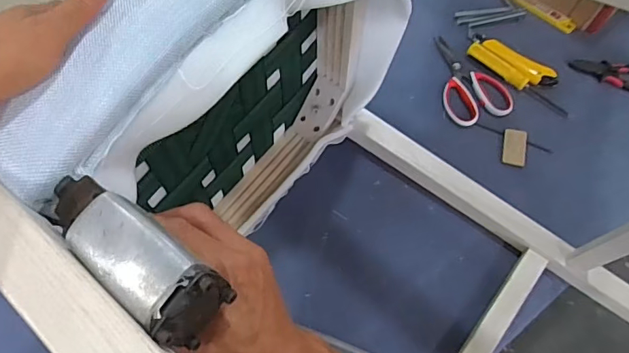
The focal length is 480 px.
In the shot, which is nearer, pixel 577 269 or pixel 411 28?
pixel 577 269

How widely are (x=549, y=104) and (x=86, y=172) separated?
0.758m

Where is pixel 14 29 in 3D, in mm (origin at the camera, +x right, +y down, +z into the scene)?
(-181, -89, 277)

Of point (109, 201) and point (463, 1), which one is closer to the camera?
point (109, 201)

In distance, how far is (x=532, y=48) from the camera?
902mm

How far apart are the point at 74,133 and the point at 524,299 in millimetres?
627

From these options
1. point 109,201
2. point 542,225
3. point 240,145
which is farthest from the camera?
point 542,225

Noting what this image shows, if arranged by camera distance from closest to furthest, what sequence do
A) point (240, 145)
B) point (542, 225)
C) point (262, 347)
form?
point (262, 347) → point (240, 145) → point (542, 225)

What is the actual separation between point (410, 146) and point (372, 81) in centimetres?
12.6

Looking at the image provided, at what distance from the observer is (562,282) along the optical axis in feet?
2.345

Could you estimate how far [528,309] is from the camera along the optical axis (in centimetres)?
69.4

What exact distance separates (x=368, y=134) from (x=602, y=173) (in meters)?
0.375

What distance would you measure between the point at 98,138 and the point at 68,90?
0.035m

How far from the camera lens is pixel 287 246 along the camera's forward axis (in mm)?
710

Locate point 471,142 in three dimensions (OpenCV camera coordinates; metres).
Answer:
(0.257, -0.056, 0.805)

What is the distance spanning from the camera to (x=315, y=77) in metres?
0.735

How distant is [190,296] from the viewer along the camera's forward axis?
23.4 cm

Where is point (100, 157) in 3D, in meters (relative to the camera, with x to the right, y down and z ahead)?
(-0.145, -0.013, 0.318)

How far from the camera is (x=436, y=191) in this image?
750 millimetres

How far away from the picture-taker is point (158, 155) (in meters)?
0.498

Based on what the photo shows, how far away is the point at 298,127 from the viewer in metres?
0.768

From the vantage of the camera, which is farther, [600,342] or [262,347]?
[600,342]

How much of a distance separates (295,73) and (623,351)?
49.57 inches
